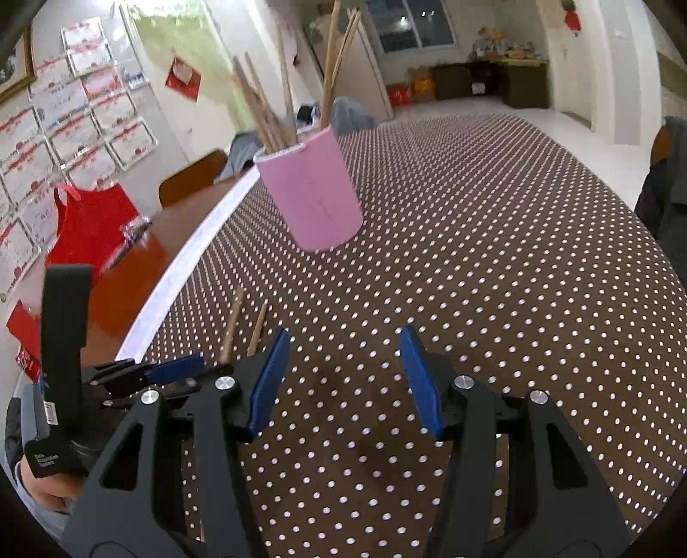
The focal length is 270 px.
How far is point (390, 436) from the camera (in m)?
0.123
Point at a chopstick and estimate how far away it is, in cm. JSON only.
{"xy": [330, 66], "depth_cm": 17.8}
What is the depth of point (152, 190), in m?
1.003
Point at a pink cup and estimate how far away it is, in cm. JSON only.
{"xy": [306, 179], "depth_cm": 20.8}
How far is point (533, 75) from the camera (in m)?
2.040
